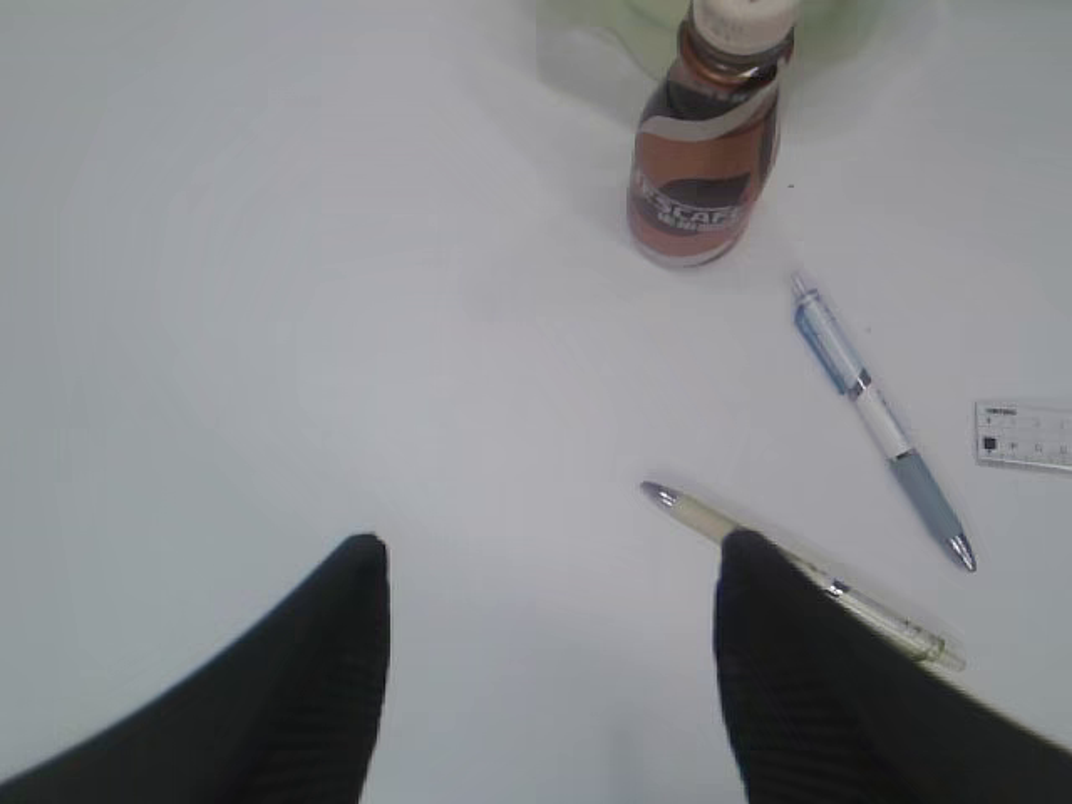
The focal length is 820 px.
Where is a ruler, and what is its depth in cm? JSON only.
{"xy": [1017, 434], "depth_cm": 36.8}
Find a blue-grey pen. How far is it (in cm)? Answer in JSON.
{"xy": [816, 322], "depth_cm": 37.5}
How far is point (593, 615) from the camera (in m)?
0.356
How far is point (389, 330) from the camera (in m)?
0.391
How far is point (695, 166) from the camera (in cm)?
30.6
